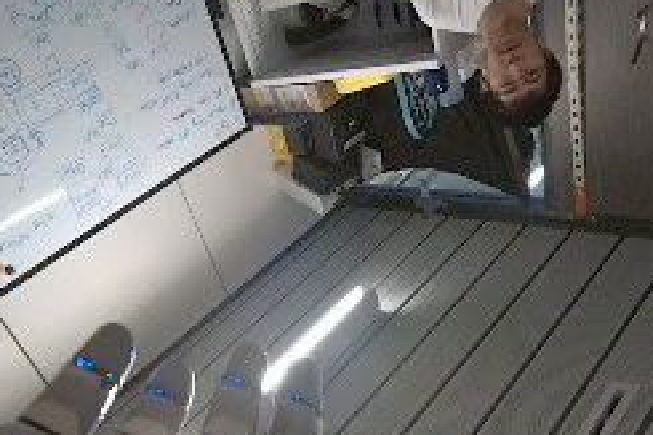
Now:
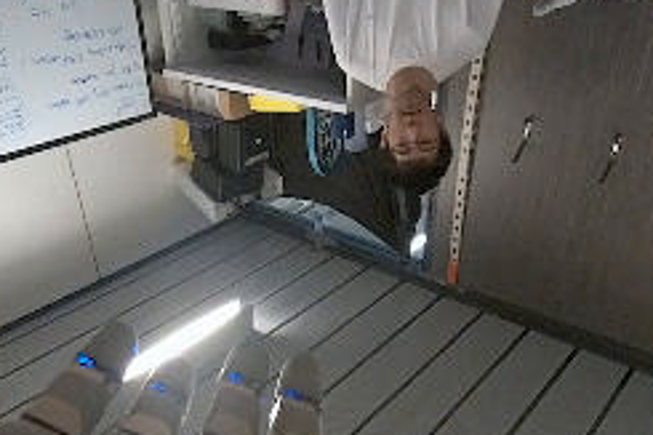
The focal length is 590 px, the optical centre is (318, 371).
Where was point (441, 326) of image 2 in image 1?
[578, 263]
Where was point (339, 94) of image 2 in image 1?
[427, 51]
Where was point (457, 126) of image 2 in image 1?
[561, 44]
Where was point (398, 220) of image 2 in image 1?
[510, 162]
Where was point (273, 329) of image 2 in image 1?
[399, 306]
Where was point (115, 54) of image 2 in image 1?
[205, 81]
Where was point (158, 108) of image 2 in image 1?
[252, 120]
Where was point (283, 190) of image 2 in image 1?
[384, 165]
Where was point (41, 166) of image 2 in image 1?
[160, 205]
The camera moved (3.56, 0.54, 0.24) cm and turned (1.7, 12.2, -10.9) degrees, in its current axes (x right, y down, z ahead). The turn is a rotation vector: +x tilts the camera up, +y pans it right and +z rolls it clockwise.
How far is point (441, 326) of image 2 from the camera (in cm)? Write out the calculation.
In image 1: (578, 263)
Lens distortion: small, but non-square pixels can throw off triangulation
Depth ≈ 226.2 cm
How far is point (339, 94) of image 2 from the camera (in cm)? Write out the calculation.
In image 1: (427, 51)
Lens distortion: small, but non-square pixels can throw off triangulation
Depth ≈ 188.2 cm
